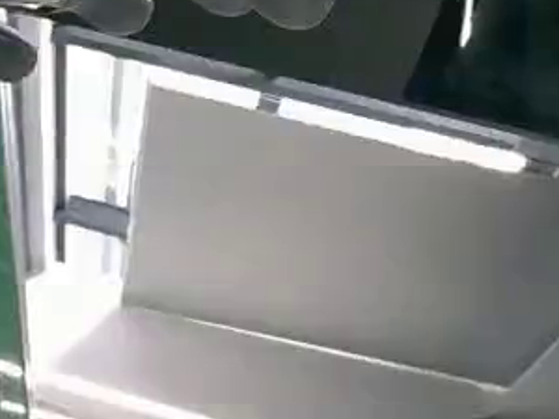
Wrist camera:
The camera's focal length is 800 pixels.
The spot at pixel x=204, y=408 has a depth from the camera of 3.65 meters.
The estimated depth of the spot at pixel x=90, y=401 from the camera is 3.64 meters.
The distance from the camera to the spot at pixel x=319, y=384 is 3.76 meters.
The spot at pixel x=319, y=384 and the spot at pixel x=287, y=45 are 3.41 meters apart.
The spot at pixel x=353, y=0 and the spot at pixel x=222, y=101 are 2.51 meters apart.
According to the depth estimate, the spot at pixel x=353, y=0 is 0.45 meters from the camera.
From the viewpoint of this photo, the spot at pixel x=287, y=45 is 0.48 meters away.
